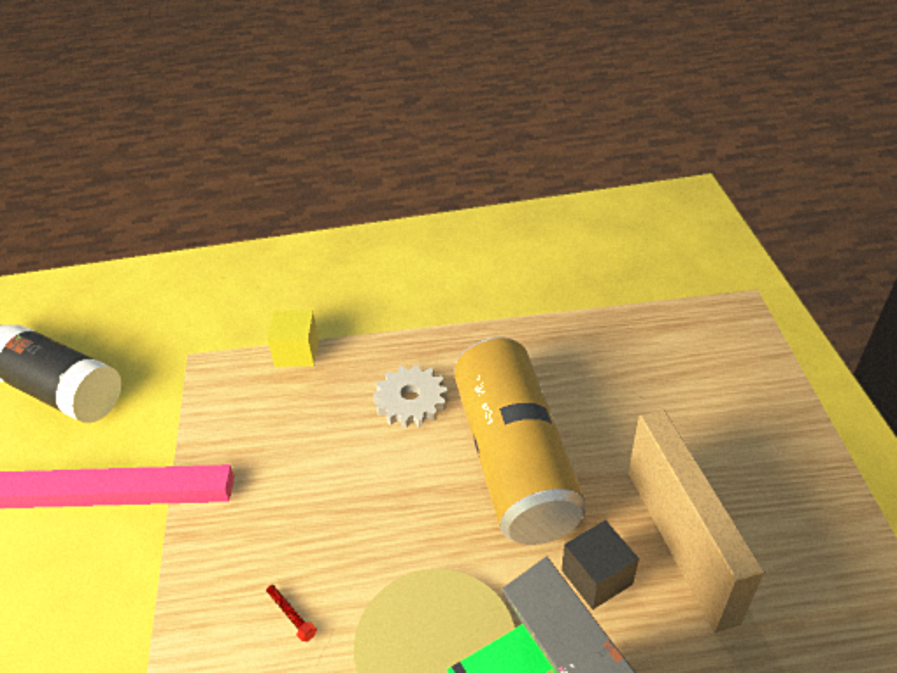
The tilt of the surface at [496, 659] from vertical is 90 deg.
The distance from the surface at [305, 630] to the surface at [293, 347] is 8.4 inches.
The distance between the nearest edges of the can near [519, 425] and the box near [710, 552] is 1.7 inches.
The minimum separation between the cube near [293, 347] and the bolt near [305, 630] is 7.1 inches.
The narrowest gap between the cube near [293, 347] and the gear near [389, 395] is 2.2 inches.
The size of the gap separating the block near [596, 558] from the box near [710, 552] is 1.2 inches.
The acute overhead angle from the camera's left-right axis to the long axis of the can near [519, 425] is 78 deg.
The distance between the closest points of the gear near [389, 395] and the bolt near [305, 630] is 5.4 inches.
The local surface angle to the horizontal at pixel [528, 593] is 15 deg.
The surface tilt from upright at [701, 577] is 0 deg.
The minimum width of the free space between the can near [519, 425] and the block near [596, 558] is 0.4 inches.
